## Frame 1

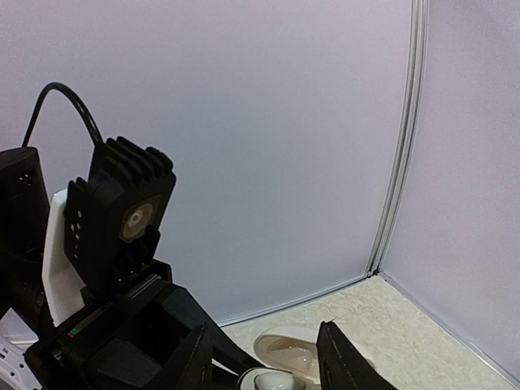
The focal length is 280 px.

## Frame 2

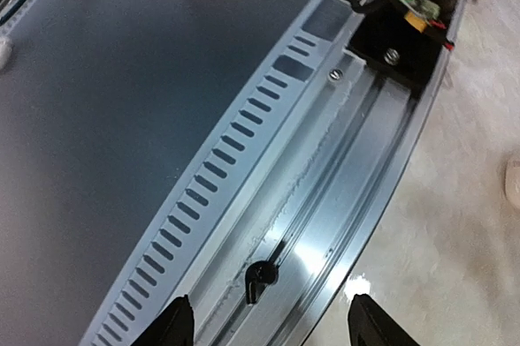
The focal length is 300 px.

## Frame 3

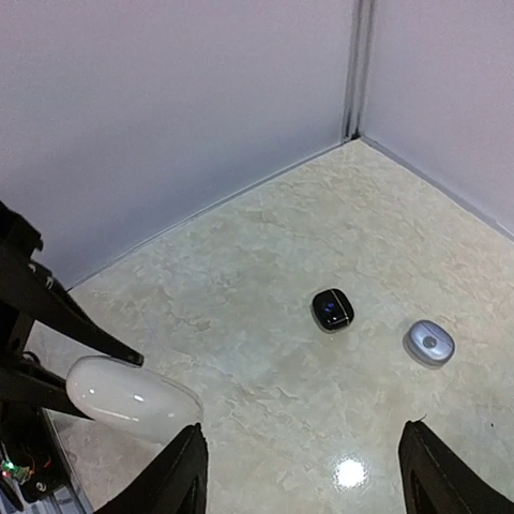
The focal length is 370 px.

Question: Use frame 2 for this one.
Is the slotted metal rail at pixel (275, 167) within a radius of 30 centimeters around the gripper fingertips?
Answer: Yes.

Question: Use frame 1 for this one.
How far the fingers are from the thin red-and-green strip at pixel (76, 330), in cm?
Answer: 8.3

